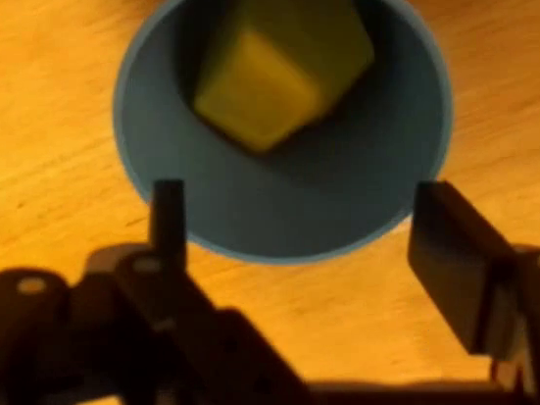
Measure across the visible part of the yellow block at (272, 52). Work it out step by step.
True size ≈ 4.3 cm
Edges: (222, 19), (341, 99)
Size in pixels = √((341 − 222)² + (99 − 19)²) = 143 px
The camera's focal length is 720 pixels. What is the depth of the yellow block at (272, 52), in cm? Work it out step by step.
Depth = focal length × true size / size in pixels = 720 × 4.3 / 143 = 21.7 cm
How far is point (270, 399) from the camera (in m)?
0.08
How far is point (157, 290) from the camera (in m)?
0.11
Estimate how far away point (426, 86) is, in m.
0.18
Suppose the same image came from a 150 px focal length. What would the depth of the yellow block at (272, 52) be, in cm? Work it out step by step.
Depth = focal length × true size / size in pixels = 150 × 4.3 / 143 = 4.5 cm
